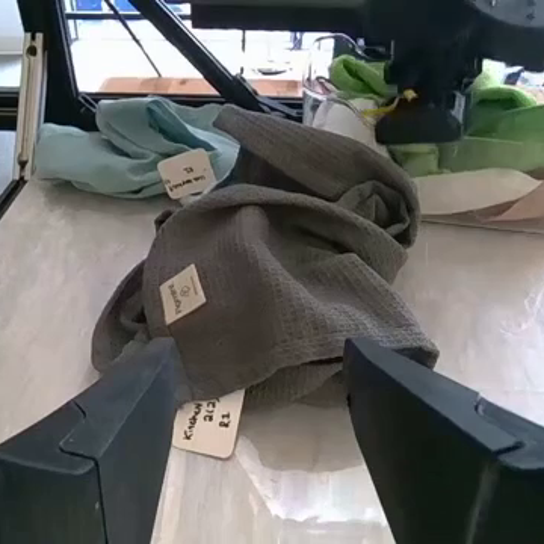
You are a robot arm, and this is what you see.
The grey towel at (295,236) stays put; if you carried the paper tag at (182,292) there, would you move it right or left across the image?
Right

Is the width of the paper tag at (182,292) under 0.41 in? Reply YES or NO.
NO

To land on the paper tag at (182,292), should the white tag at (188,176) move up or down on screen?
Down

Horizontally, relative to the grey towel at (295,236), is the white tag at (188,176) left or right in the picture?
Left

